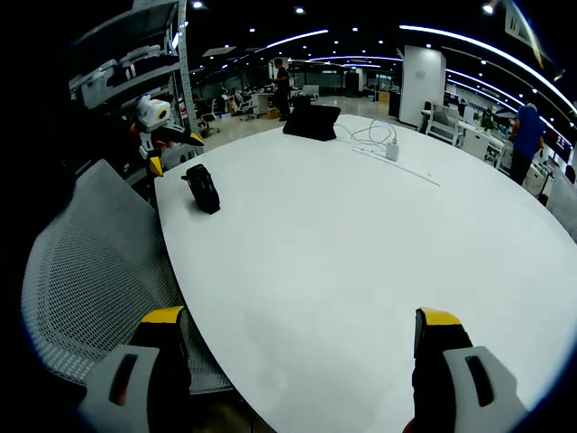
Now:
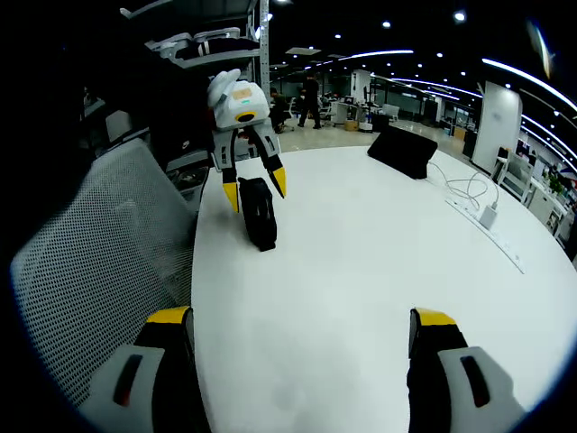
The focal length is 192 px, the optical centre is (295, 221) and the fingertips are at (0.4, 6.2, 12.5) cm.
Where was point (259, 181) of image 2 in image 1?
[198, 166]
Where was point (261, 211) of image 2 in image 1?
[205, 184]
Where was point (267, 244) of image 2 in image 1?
[213, 207]
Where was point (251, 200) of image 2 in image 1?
[196, 178]
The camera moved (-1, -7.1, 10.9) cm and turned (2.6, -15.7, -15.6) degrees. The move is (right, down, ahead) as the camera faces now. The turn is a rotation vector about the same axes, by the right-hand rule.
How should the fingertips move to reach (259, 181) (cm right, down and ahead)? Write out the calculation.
Match in image 1: (198, 166)
Lens distortion: too large to triangulate
Estimated depth ≈ 27.8 cm
Right of the camera ≈ -5.5 cm
Down from the camera ≈ -6.0 cm
From the fingertips = (right, down, depth) - fingertips = (-5.5, -6.0, 27.8) - (0.4, 6.2, 12.5) = (-5.9, -12.2, 15.3) cm
Between the fingers? no
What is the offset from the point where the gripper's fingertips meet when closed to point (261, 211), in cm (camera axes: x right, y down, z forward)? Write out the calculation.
Match in image 1: (205, 184)
Lens distortion: too large to triangulate
Estimated depth ≈ 26.6 cm
Right of the camera = (x - centre x) · depth / focal length = (261 - 295) · 26.6 / 192 = -4.7 cm
Down from the camera = (y - centre y) · depth / focal length = (211 - 221) · 26.6 / 192 = -1.4 cm
From the fingertips = (right, down, depth) - fingertips = (-4.7, -1.4, 26.6) - (0.4, 6.2, 12.5) = (-5.1, -7.6, 14.1) cm
Between the fingers? no
